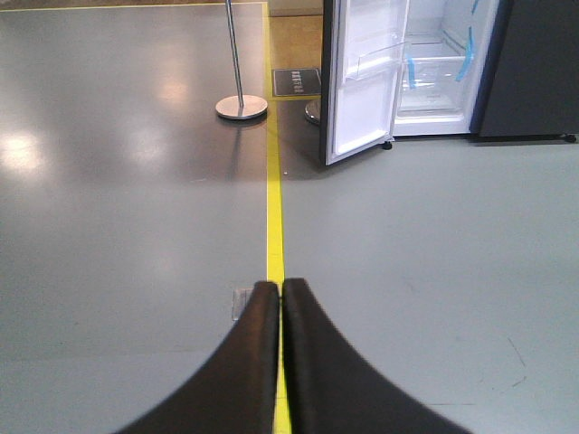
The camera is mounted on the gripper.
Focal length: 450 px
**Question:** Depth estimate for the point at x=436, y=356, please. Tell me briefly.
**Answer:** Roughly 4 feet from the viewpoint.

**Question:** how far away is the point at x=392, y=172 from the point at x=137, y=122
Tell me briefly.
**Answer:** Approximately 4 feet.

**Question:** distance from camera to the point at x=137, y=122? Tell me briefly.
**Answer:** Somewhere near 8 feet.

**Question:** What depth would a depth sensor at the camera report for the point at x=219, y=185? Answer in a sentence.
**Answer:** Its depth is about 6 feet.

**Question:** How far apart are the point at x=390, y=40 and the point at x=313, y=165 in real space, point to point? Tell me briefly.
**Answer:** ~2 feet

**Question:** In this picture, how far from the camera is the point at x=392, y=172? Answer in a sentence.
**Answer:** It's about 6 feet away.

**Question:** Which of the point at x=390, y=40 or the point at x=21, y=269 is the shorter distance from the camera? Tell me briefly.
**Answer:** Going with the point at x=21, y=269.

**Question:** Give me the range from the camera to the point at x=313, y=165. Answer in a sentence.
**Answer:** Its depth is about 6 feet.

